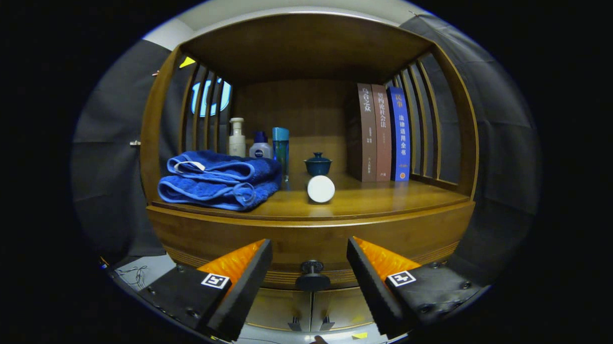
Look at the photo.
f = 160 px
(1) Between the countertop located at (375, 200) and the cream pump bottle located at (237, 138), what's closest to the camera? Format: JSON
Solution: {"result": "countertop"}
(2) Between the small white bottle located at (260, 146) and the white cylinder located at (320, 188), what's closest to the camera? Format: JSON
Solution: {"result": "white cylinder"}
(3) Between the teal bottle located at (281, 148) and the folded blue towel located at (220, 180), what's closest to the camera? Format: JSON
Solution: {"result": "folded blue towel"}
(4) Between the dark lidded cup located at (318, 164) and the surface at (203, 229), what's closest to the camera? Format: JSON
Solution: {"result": "surface at (203, 229)"}
